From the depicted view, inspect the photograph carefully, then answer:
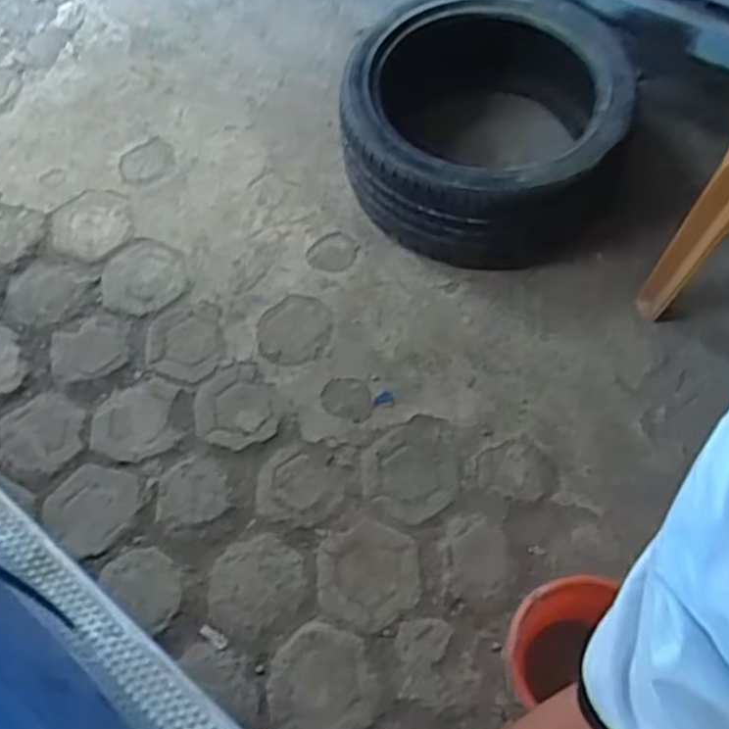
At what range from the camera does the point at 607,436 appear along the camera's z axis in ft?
4.97

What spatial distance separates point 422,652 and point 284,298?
76.7 cm

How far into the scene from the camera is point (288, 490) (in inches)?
57.36

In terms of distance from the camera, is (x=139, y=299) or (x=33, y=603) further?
(x=139, y=299)

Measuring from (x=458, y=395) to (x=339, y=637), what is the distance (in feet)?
1.70

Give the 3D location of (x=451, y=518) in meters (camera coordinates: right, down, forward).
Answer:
(0.162, 0.288, 1.439)

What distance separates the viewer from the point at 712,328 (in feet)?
5.36

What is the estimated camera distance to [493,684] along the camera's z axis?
1.33 metres

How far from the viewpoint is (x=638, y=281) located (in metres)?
1.70

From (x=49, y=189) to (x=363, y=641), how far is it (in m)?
1.27

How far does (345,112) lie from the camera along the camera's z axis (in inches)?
65.09

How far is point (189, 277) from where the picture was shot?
1.68 metres

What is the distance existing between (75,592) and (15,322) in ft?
2.36

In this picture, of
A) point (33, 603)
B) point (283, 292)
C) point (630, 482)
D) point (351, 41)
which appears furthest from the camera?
point (351, 41)

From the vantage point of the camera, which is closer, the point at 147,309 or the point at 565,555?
the point at 565,555

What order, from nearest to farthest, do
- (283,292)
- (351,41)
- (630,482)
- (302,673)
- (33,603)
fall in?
(33,603)
(302,673)
(630,482)
(283,292)
(351,41)

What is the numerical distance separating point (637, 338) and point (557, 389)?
0.706 feet

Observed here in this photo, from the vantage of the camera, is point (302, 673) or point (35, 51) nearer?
point (302, 673)

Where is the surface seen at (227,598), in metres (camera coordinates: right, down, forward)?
(-0.243, 0.415, 1.370)

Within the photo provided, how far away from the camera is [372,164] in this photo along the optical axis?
1.62 m

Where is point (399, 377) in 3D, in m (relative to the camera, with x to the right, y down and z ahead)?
(0.072, 0.027, 1.584)

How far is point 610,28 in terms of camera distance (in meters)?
1.78

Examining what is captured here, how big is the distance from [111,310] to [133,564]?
22.10 inches
